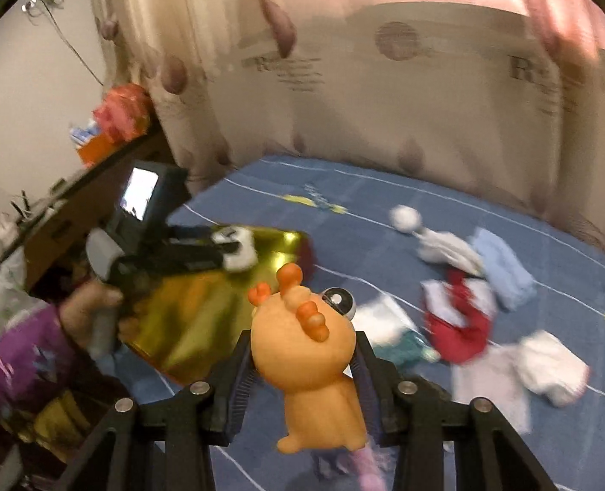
Question: Tell me which of the orange toy near (305,352) and the point at (252,422) is more distant from the lens.
Answer: the point at (252,422)

Question: Tell me which of the point at (340,467) and the point at (130,188) is more distant from the lens.
Answer: the point at (130,188)

Question: Tell me which of the point at (402,393) and the point at (477,240) is more distant from the lens.
Answer: the point at (477,240)

Question: Tell me which of the point at (460,287) and the point at (416,241) is more distant from the lens.
Answer: the point at (416,241)

Question: Tell me how far it is between the point at (460,287) and the point at (477,240). Use centimeters.
Answer: around 8.1 centimetres

Question: Not the pixel distance, the real one: how far is the point at (416,241) from the orange toy near (305,352) in centimeters?
Answer: around 31.7 centimetres

